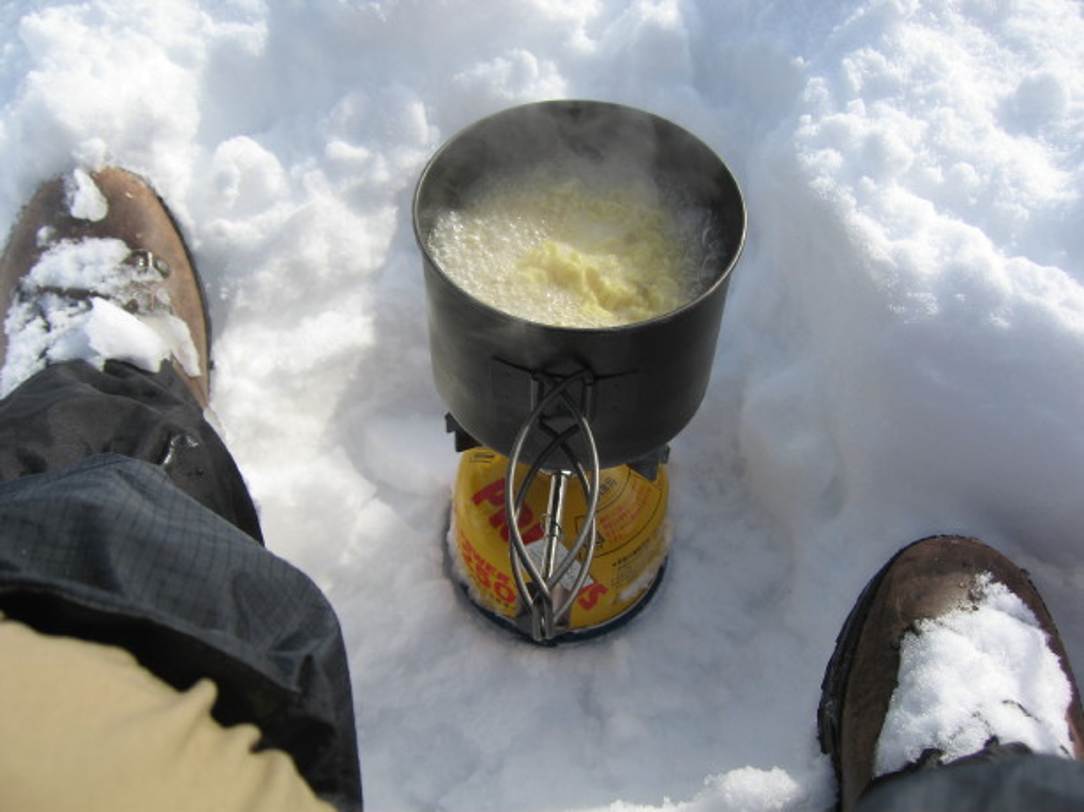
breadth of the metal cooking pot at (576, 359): 116 mm
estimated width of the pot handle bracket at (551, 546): 34 mm
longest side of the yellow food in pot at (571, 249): 112 mm
